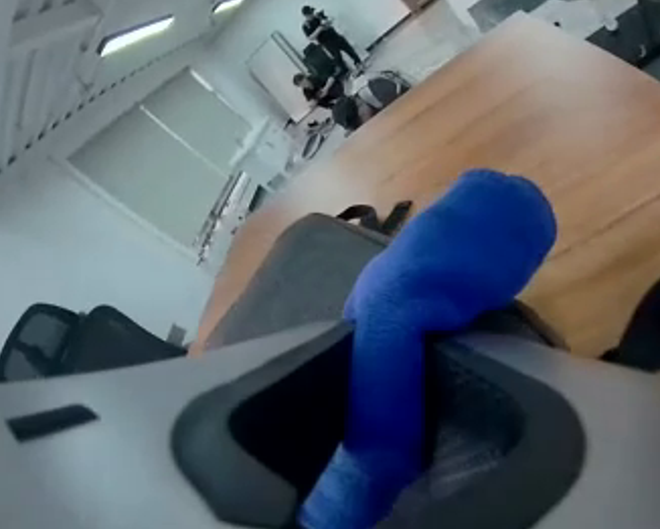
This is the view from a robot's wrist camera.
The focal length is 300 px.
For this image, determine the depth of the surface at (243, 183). In this image, the depth of the surface at (243, 183) is roughly 495.9 centimeters.
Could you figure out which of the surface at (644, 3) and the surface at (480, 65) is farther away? Of the surface at (644, 3) and the surface at (480, 65), the one with the larger depth is the surface at (644, 3).
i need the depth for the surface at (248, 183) The surface at (248, 183) lies at roughly 498.3 centimeters from the camera.
